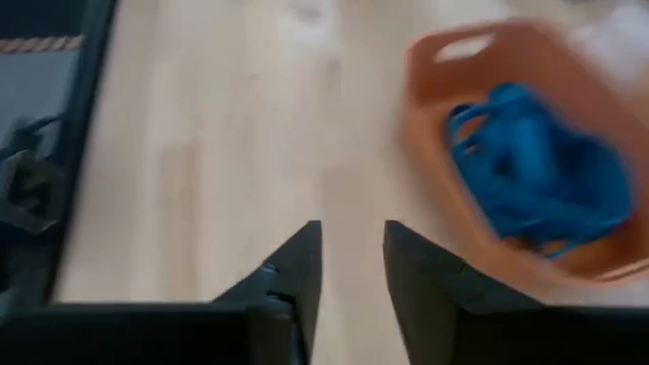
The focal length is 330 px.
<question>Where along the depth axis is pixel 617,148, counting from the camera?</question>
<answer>Approximately 24.8 centimetres.</answer>
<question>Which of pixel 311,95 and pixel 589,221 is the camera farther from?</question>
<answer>Pixel 311,95.</answer>
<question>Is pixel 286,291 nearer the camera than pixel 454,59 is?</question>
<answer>Yes.</answer>
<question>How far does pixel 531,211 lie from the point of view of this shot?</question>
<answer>Approximately 21.2 centimetres.</answer>
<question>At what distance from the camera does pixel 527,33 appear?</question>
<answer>Approximately 27.8 centimetres.</answer>
